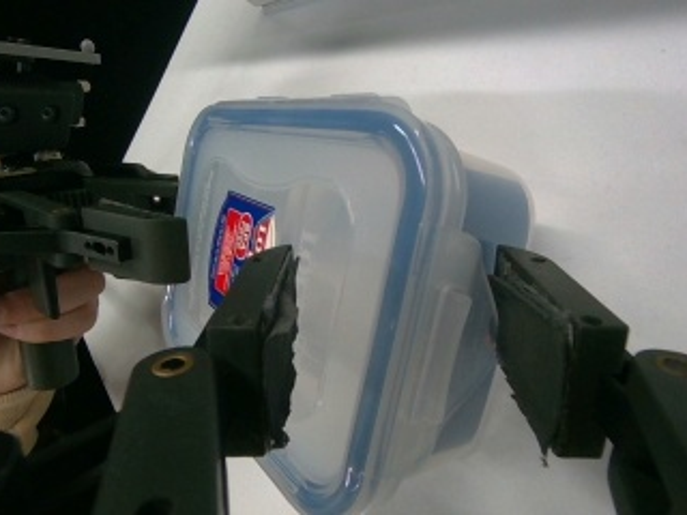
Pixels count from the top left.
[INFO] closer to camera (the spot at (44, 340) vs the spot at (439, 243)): the spot at (439, 243)
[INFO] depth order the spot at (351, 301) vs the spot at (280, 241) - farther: the spot at (280, 241)
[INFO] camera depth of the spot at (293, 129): 10.3 cm
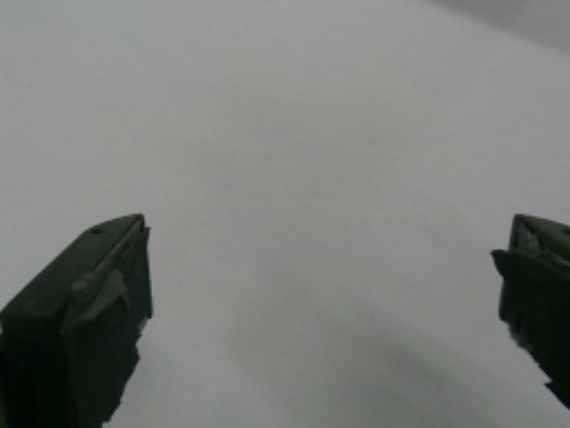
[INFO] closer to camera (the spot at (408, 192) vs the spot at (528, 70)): the spot at (408, 192)
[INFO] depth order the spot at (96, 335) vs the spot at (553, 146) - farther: the spot at (553, 146)
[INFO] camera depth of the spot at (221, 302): 13.4 cm
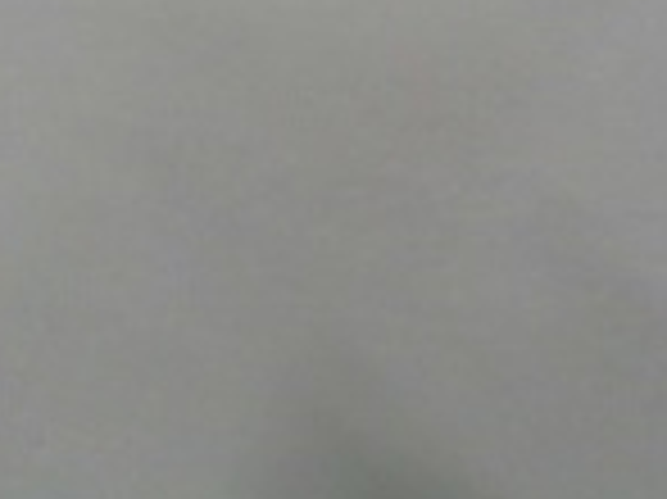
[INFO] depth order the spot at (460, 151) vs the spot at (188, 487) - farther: the spot at (460, 151)
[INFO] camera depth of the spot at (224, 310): 15.8 cm
